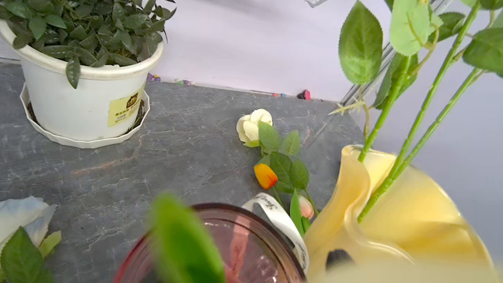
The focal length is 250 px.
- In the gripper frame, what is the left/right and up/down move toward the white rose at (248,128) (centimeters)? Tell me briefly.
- Shift 0.3 centimetres to the left and 13.7 centimetres down.
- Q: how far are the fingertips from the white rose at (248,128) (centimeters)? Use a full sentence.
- Measured from the fingertips, the white rose at (248,128) is 38.1 centimetres away.
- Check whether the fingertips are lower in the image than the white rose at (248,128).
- Yes.
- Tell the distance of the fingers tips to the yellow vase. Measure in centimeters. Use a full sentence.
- The Euclidean distance from the gripper fingertips to the yellow vase is 22.2 centimetres.
